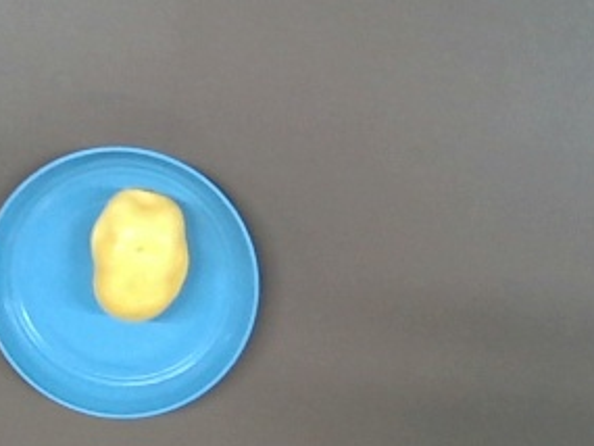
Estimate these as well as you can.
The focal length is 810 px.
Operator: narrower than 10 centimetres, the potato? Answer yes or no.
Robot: yes
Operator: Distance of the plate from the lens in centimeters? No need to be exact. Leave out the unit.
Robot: 60
